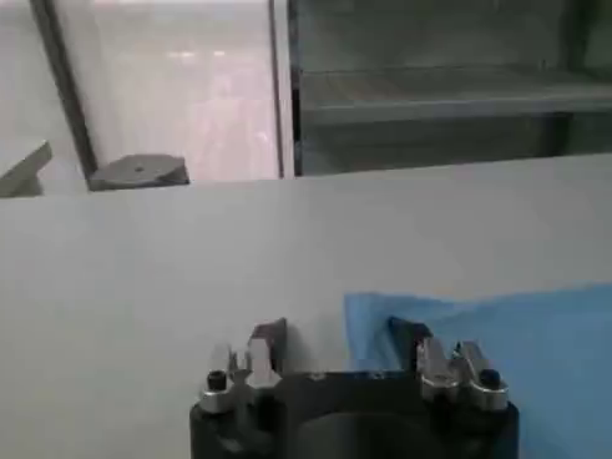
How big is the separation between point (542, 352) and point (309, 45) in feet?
3.87

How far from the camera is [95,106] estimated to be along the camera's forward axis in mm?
1442

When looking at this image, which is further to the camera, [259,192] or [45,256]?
[259,192]

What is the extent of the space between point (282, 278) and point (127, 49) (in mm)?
1380

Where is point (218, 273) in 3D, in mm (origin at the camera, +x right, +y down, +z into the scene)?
(-56, 28, 264)

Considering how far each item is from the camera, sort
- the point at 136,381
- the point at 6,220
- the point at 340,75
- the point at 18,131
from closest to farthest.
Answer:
the point at 136,381 < the point at 6,220 < the point at 340,75 < the point at 18,131

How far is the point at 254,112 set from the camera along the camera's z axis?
58.36 inches

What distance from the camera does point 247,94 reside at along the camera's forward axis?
4.737 feet

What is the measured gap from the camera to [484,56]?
4.175 feet

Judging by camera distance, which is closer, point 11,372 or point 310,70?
point 11,372

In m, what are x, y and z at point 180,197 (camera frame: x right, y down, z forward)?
(-0.108, -0.027, 0.355)

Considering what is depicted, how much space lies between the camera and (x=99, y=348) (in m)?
0.21

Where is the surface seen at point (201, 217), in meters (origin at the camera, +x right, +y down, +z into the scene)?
(-0.082, -0.009, 0.325)

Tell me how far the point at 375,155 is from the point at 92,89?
0.98m

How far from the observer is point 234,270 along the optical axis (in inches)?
10.50

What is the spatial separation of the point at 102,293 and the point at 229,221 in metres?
0.10

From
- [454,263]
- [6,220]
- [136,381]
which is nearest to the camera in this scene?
[136,381]

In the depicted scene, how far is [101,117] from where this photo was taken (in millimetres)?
1463

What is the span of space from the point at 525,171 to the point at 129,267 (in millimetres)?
351

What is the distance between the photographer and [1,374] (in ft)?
0.66

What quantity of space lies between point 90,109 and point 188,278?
4.709ft

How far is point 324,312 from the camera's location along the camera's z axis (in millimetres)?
230
